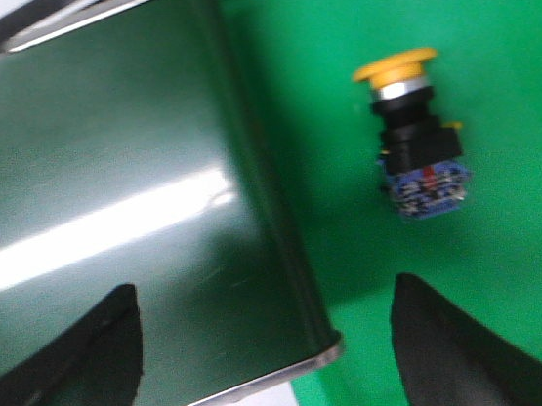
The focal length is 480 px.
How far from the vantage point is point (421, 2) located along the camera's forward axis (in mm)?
250

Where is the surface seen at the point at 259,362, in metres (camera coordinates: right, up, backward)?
(-0.005, -0.061, -0.188)

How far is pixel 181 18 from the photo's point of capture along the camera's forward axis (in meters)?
0.18

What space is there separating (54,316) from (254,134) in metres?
0.10

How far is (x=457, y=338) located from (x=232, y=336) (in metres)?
0.12

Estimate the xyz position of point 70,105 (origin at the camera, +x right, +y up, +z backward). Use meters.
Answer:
(-0.077, 0.038, -0.184)

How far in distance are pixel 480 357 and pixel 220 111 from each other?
133 millimetres

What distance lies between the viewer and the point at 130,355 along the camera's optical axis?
0.339 feet

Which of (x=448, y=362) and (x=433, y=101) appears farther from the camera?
(x=433, y=101)

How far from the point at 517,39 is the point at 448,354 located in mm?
219

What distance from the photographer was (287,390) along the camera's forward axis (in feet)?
0.84

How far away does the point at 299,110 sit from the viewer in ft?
0.83

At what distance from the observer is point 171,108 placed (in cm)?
18.5

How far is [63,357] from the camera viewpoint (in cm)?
8.1

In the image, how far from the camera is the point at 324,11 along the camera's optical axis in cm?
25.0

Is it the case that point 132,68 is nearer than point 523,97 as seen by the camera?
Yes

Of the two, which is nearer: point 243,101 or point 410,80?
point 243,101
